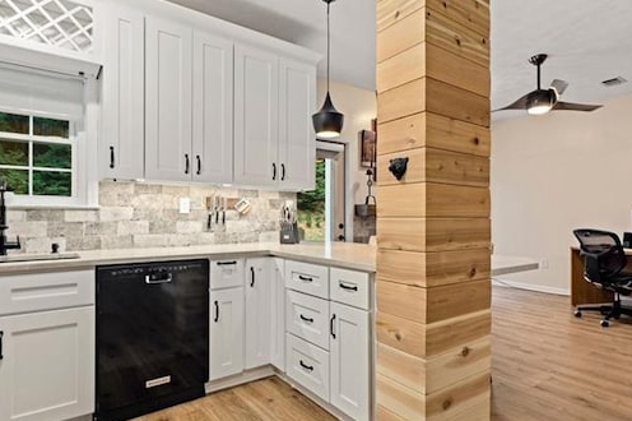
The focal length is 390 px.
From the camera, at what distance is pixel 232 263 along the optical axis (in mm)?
2630

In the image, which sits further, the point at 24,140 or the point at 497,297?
the point at 497,297

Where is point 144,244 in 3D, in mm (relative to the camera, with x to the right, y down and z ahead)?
(-1270, 252, 2888)

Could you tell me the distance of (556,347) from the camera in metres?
3.49

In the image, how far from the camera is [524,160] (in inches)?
249

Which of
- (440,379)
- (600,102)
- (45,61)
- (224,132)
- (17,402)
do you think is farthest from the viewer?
(600,102)

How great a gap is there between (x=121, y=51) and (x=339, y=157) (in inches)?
104

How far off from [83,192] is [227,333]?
4.63 ft

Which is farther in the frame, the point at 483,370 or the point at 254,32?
the point at 254,32

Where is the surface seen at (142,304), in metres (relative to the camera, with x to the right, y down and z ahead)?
(-1.02, 0.55, 2.27)

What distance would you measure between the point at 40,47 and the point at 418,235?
7.88 feet

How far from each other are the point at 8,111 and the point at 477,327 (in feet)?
9.85

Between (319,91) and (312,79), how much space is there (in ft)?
3.07

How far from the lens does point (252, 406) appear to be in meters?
2.39

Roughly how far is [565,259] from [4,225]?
6.53 meters

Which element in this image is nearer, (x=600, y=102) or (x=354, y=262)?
(x=354, y=262)

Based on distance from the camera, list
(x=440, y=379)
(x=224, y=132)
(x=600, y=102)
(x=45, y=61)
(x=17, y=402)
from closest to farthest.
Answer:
1. (x=440, y=379)
2. (x=17, y=402)
3. (x=45, y=61)
4. (x=224, y=132)
5. (x=600, y=102)

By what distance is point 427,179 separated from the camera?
1.43m

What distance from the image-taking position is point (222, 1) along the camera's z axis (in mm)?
2975

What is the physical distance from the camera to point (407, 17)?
151 centimetres

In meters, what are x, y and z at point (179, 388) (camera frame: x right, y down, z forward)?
(-0.85, 1.10, 2.40)

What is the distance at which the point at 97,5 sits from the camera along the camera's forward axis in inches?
98.5

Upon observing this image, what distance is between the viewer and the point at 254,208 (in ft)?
11.5
